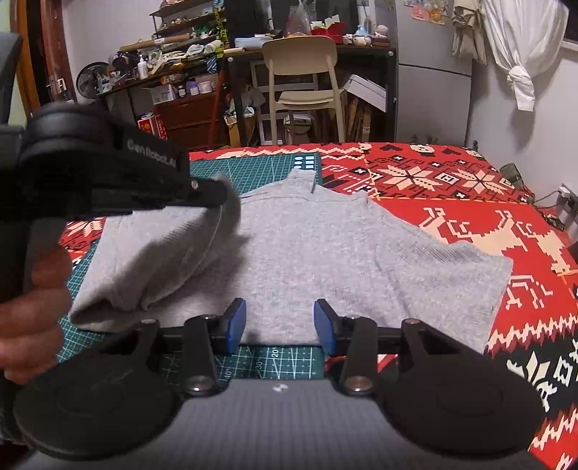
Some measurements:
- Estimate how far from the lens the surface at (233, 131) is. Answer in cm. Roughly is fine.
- roughly 169 cm
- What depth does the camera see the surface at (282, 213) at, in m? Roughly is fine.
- roughly 0.29 m
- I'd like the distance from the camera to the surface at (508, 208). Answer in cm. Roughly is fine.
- roughly 29 cm
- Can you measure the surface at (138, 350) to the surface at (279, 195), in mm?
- roughly 260 mm
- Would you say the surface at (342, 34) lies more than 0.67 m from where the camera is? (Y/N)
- Y
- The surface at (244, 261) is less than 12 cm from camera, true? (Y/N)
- N
